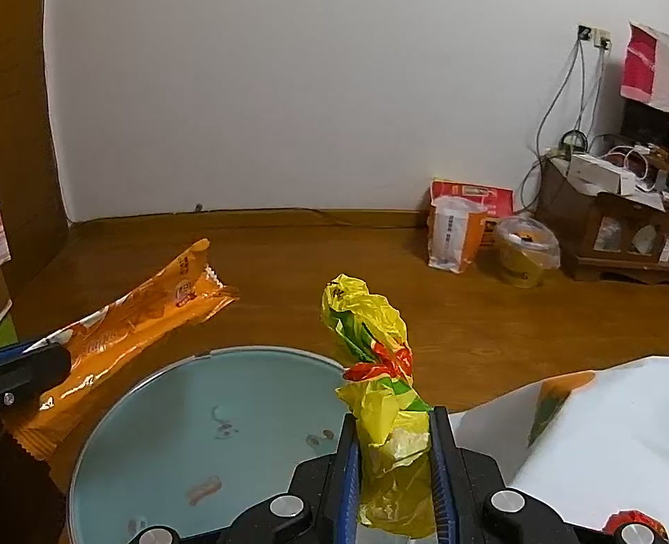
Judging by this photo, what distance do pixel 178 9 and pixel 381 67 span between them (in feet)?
3.083

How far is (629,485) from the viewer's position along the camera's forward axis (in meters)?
0.181

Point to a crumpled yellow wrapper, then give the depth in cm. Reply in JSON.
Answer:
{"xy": [381, 402], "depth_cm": 10.8}

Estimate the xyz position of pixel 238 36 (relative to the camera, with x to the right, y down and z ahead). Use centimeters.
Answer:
(-43.6, -101.2, 162.6)

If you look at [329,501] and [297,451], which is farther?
[297,451]

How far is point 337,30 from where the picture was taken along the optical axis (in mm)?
1610

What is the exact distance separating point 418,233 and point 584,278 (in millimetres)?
767

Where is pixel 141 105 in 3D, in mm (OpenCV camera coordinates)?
(-913, -783, 1763)

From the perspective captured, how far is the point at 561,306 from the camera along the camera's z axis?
1414 millimetres

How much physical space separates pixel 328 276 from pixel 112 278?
0.905 m

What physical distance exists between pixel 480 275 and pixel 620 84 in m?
1.215

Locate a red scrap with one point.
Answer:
(632,517)

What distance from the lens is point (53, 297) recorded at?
152.5 cm

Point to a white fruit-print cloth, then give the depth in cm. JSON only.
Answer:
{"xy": [639, 429], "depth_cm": 21.4}

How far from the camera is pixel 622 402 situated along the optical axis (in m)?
0.238

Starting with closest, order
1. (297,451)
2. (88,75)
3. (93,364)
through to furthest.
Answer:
(93,364) → (297,451) → (88,75)

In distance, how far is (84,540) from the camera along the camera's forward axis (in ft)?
0.589

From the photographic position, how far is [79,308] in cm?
145.5

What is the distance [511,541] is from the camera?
2.39 inches

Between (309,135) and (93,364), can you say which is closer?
(93,364)
